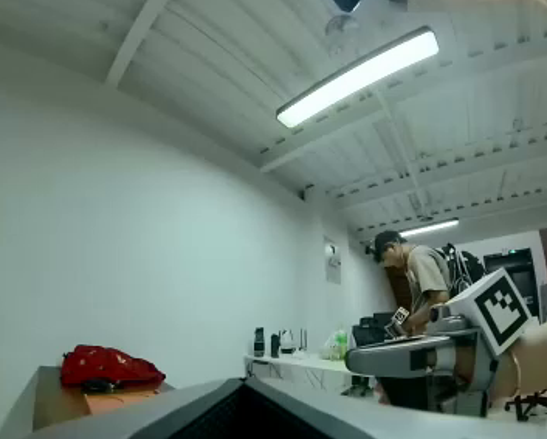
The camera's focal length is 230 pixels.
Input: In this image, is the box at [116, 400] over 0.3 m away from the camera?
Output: yes
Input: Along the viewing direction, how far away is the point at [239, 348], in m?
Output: 1.708 m
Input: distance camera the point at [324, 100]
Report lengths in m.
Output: 1.543 m
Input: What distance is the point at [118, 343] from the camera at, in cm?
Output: 103.7 cm
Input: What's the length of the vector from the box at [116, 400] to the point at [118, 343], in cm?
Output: 76.4 cm
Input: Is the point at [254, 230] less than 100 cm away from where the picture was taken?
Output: no
